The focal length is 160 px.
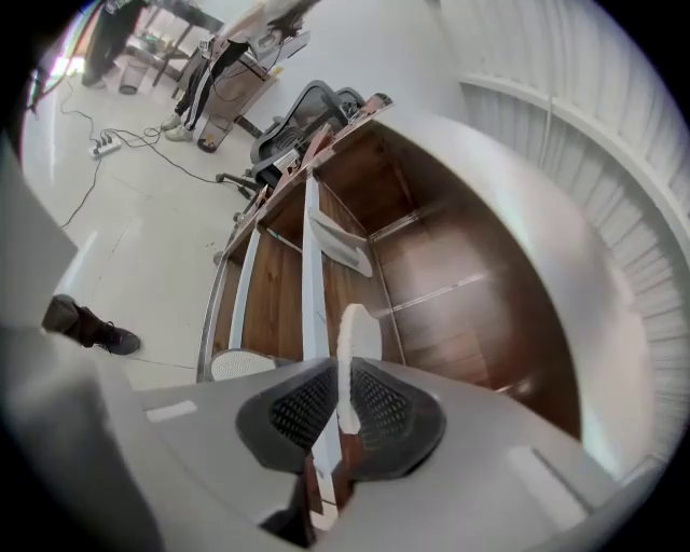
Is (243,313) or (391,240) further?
(391,240)

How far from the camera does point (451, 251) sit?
517mm

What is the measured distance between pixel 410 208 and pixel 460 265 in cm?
31.8

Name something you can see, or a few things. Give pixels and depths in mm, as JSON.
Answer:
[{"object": "white slipper", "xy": [348, 362], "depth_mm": 106}]

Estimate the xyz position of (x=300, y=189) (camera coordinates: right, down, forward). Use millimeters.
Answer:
(-157, -300, 511)

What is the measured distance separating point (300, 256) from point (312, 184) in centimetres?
39.1

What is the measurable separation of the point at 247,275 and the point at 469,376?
733 millimetres

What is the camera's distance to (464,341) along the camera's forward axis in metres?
0.40

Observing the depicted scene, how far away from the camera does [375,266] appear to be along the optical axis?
61.3cm

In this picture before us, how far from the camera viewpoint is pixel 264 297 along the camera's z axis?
1.621 ft

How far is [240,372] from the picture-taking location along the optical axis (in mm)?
313

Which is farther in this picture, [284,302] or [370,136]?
[284,302]

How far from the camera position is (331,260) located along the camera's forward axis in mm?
333

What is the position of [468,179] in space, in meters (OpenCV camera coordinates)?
(0.129, -0.103, 0.133)

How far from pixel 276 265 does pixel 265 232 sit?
0.486 feet

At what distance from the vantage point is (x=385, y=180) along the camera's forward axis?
1.700 ft

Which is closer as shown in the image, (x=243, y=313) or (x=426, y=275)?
(x=243, y=313)

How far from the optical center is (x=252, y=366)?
1.128 ft
